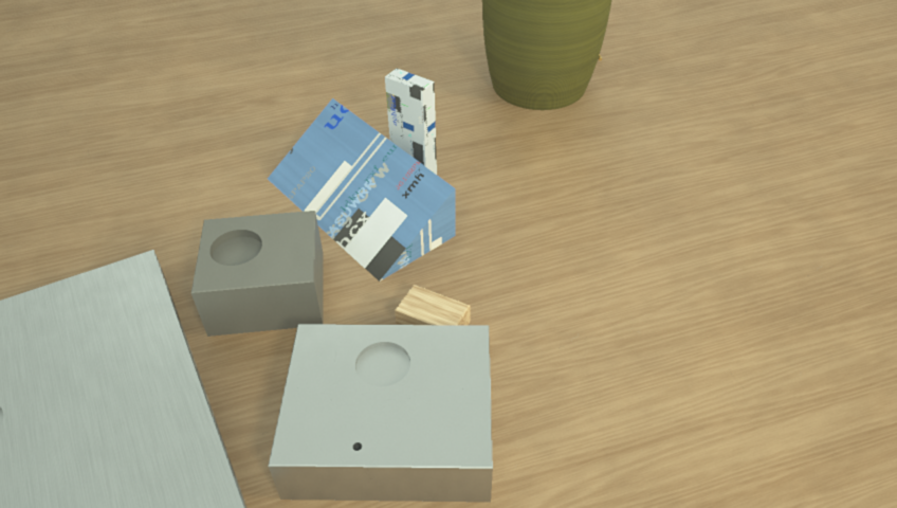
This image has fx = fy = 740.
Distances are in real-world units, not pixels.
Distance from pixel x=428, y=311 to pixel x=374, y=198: 0.098 meters
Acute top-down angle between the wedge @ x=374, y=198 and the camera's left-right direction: 49°
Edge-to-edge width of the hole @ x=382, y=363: 0.027 meters
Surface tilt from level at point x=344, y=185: 33°
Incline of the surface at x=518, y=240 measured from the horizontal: 0°
